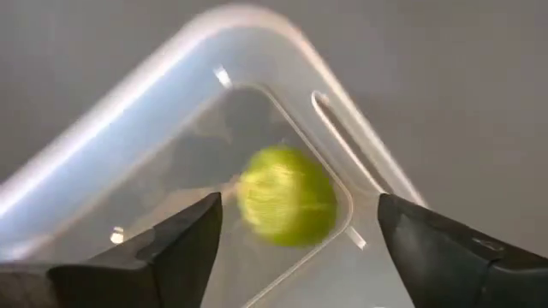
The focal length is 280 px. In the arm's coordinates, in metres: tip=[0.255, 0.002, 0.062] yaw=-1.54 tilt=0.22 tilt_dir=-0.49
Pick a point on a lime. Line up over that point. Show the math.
Lime: at (287, 196)
Where the gripper would land: (288, 182)
Error right in the picture ≈ 0.000 m
Error up in the picture ≈ -0.007 m
Picture right, in the arm's axes = (cos(yaw), sin(yaw)) = (cos(-1.54), sin(-1.54)) = (0.031, -1.000)
Picture up, in the arm's axes = (-sin(yaw), cos(yaw)) = (1.000, 0.031)
Move = error right * picture right + error up * picture up = 0.000 * (0.031, -1.000) + (-0.007) * (1.000, 0.031) = (-0.007, 0.000) m
Target = tip + move = (0.255, 0.002) + (-0.007, 0.000) = (0.248, 0.002) m
Distance to move = sqrt((-0.007)^2 + 0.000^2) = 0.007 m
Lined up already (within 0.02 m)? 0.007 < 0.02, so yes
